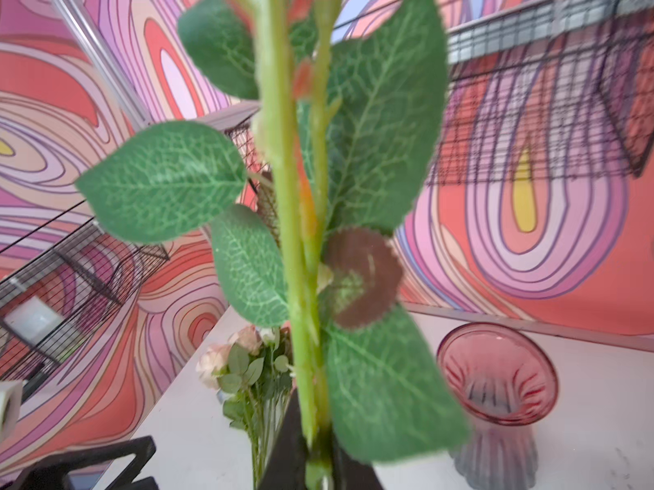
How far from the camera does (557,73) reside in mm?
327

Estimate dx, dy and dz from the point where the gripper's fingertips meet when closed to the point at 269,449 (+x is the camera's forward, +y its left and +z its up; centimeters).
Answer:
(38.2, 9.7, -28.6)

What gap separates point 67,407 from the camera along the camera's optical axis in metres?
0.546

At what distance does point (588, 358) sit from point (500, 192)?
0.283 metres

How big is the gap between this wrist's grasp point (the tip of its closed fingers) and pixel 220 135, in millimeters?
83

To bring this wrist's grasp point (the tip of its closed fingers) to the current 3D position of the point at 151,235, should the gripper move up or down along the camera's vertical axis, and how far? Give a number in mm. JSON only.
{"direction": "up", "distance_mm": 52}

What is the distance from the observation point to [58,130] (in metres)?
0.518

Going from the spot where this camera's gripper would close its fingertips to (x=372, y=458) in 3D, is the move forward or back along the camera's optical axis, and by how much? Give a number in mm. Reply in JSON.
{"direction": "back", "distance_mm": 38}

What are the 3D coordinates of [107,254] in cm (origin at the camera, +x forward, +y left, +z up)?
(57.8, 48.5, -2.0)

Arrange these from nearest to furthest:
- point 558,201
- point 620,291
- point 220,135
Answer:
point 220,135 < point 558,201 < point 620,291

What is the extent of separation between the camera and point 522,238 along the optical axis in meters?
0.458

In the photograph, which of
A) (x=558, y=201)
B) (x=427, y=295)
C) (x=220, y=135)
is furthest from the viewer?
(x=427, y=295)

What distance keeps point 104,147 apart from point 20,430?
0.551 m

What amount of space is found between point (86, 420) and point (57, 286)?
29.4 cm

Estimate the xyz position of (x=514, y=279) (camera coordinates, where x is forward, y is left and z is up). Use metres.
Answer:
(0.507, -0.330, -0.058)

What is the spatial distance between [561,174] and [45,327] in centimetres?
77.5

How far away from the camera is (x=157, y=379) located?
70.2cm

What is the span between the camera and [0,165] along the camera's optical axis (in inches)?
17.81

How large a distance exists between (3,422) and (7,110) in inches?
22.70

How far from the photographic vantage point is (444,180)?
0.456m

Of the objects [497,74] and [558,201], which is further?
[558,201]

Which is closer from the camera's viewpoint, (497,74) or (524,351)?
(524,351)

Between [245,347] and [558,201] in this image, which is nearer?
[558,201]

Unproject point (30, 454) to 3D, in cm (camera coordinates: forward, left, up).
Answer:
(49.8, 57.5, -38.0)

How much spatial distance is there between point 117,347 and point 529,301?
0.875 m

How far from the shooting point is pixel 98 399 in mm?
590

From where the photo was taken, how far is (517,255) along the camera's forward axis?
477mm
